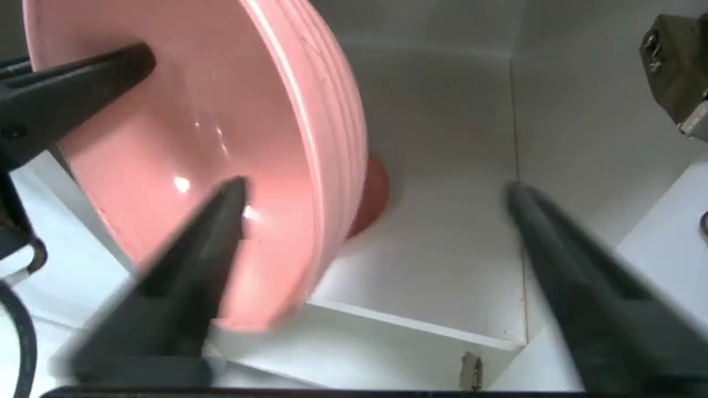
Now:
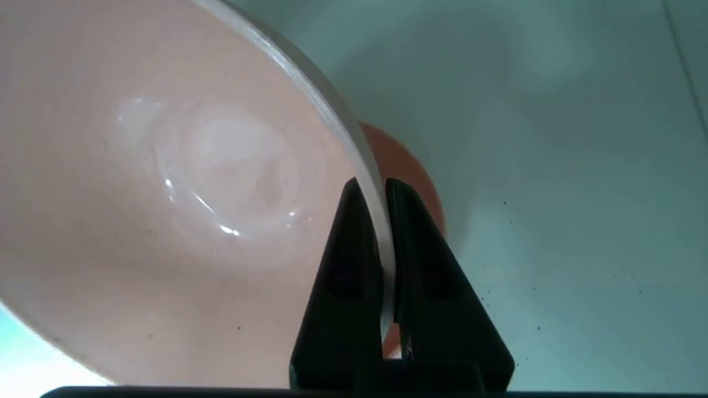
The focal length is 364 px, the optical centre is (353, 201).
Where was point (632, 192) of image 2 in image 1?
[483, 188]
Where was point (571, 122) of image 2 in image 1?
[459, 155]
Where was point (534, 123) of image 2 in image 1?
[441, 155]
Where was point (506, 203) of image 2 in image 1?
[422, 190]
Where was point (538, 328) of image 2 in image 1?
[429, 239]
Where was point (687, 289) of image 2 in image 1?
[497, 226]
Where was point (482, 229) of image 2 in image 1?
[409, 201]
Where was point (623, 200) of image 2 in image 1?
[478, 191]
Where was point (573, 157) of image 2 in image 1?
[458, 172]
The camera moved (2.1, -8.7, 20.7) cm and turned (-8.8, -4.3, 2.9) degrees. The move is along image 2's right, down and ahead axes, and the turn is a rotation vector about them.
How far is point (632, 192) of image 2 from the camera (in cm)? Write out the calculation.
In image 1: (483, 188)
Lens distortion: small
Without the rotation = (483, 188) rotated by (8.8, 4.3, -2.9) degrees = (515, 122)
Shift in x = 515 - 632 = -117 px
Pixels from centre = 515 - 353 = 162 px
Depth = (focal length * move right - pixels from centre * move ahead) / shift = (364 * 2.1 - 162 * 20.7) / (-117) = (764.4 - 3353.4) / (-117) = -2589 / (-117) = 22.1 cm
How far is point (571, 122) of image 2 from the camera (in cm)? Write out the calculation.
In image 1: (459, 155)
Lens distortion: small
Without the rotation = (459, 155) rotated by (8.8, 4.3, -2.9) degrees = (489, 88)
Shift in x = 489 - 571 = -82 px
Pixels from centre = 489 - 353 = 136 px
Depth = (focal length * move right - pixels from centre * move ahead) / shift = (364 * 2.1 - 136 * 20.7) / (-82) = (764.4 - 2815.2) / (-82) = -2050.8 / (-82) = 25.0 cm
